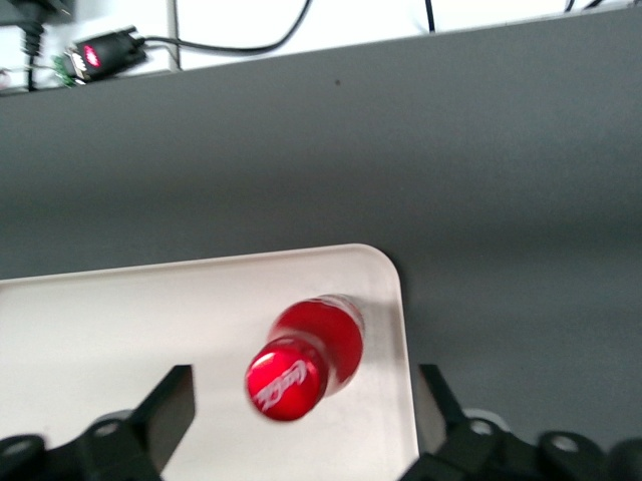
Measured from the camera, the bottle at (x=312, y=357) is 14 cm away.
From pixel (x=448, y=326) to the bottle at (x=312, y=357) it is 19 cm.
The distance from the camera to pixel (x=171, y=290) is 33 cm.
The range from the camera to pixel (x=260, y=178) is 33 cm.
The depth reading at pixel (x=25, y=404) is 33 cm.
